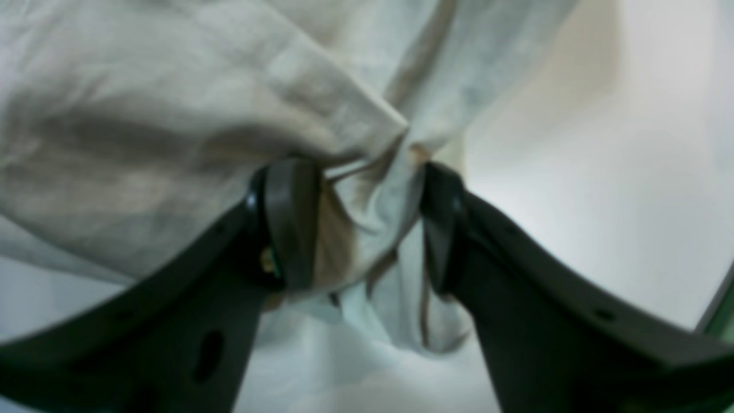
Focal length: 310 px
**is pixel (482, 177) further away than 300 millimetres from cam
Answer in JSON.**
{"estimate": false}

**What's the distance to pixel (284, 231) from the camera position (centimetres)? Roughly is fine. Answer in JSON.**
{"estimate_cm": 8}

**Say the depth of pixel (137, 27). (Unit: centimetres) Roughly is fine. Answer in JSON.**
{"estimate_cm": 9}

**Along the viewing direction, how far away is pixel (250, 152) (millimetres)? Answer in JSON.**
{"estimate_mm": 105}

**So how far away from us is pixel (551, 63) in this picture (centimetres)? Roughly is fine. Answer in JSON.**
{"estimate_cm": 12}

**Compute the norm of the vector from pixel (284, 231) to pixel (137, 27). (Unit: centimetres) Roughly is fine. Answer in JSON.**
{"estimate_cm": 7}

